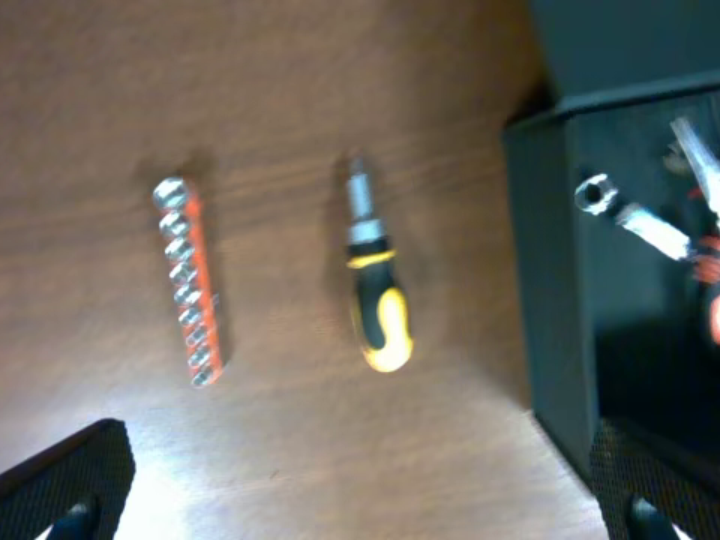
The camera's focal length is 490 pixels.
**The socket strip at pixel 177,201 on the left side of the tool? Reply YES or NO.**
YES

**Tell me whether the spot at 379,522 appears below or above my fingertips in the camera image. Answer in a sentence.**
In the camera image, the spot at 379,522 is below the fingertips.

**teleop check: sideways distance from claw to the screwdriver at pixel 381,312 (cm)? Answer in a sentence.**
The side-to-side move that centers the gripper on the screwdriver at pixel 381,312 is 1 cm right.

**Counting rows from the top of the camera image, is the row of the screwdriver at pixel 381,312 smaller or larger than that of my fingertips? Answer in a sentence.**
The row number is smaller for the screwdriver at pixel 381,312.

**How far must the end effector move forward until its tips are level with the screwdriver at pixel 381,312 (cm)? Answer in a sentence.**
Looking down the gripper's axis, the fingertips are behind the screwdriver at pixel 381,312 by 16 cm.

